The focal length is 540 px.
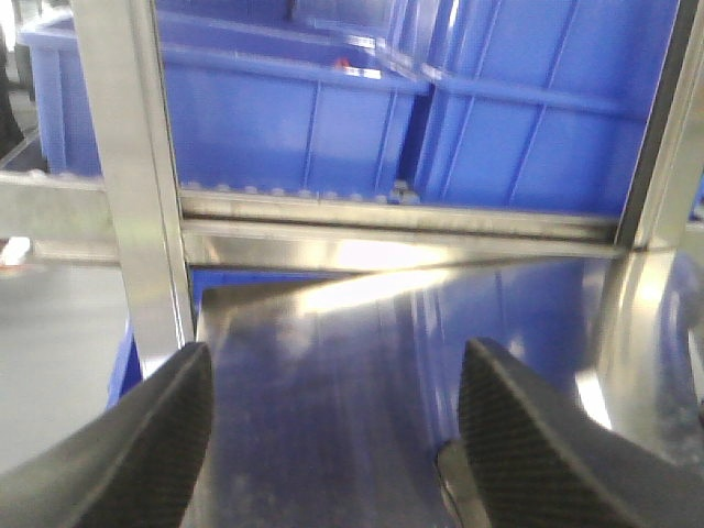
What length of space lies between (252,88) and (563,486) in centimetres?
63.2

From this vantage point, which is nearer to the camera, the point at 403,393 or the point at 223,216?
the point at 403,393

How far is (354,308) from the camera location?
0.58 m

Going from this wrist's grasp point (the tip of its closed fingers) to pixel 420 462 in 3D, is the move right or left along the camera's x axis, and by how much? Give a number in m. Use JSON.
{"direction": "right", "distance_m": 0.058}

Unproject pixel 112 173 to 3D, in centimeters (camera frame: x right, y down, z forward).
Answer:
(-22.1, -6.6, 52.7)

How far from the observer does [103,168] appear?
523mm

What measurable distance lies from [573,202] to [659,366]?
12.60 inches

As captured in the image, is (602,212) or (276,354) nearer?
(276,354)

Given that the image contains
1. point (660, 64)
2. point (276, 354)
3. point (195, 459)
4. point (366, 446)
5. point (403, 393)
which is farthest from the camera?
point (660, 64)

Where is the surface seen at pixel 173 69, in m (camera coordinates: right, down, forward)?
(-0.192, -0.196, 0.623)

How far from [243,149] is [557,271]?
418mm

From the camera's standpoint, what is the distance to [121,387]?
0.85 meters

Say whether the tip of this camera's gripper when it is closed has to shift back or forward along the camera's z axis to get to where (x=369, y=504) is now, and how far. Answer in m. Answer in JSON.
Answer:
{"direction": "forward", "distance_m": 0.244}

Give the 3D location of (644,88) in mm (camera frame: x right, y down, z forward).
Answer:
(387, -196, 700)

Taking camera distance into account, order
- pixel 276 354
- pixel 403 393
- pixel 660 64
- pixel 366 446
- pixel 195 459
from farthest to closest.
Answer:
pixel 660 64, pixel 276 354, pixel 403 393, pixel 366 446, pixel 195 459

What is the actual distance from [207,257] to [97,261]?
0.13m

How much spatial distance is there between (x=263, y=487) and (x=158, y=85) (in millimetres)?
362

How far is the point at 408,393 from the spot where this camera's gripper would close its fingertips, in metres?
0.36

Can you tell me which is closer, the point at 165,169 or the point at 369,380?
the point at 369,380

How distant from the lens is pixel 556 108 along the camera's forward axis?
2.287ft

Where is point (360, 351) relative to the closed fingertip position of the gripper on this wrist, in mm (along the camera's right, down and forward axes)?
(18, 73, 390)

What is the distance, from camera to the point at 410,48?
0.78 meters

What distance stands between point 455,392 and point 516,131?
38.4cm

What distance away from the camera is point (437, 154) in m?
0.70

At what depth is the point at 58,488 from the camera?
0.215 ft

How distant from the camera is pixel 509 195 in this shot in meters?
0.75

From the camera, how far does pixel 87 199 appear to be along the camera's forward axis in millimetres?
579
